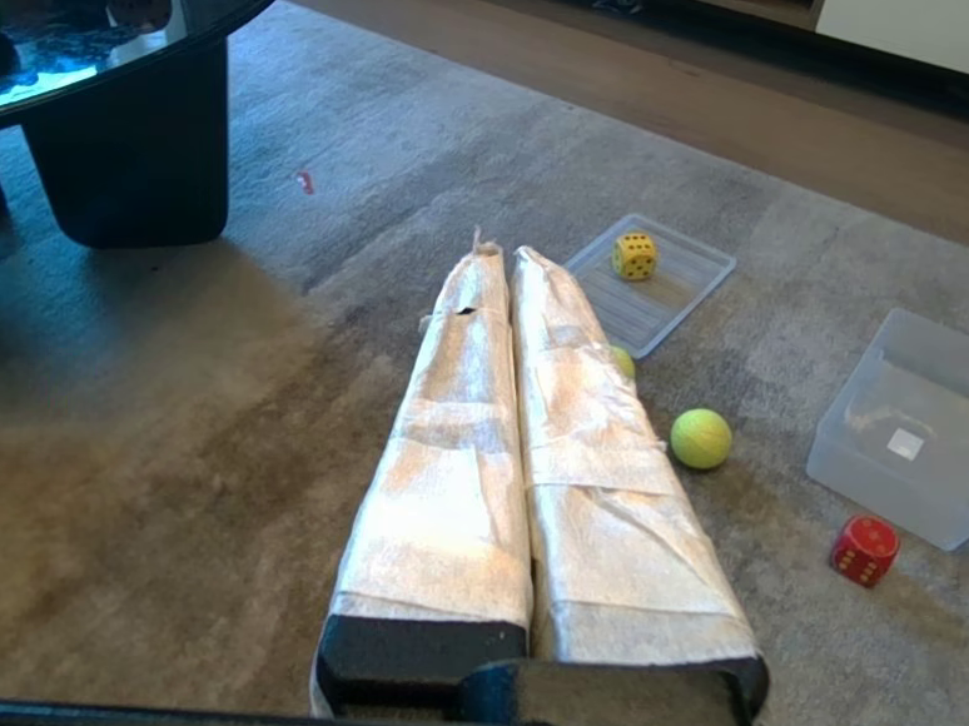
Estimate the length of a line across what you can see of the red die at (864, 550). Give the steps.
Physical size: about 6.4 cm
Edges: (850, 577), (881, 521)
Apparent size = sqrt((881 - 850)^2 + (577 - 521)^2) = 64 px
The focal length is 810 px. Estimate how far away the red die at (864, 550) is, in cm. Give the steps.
Depth = focal length * physical size / apparent size = 810 * 6.4 / 64 = 81.0 cm
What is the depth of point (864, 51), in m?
1.675
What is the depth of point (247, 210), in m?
1.290
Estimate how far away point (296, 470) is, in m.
0.919
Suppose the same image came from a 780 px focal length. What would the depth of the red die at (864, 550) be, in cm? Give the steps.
Depth = focal length * physical size / apparent size = 780 * 6.4 / 64 = 78.0 cm
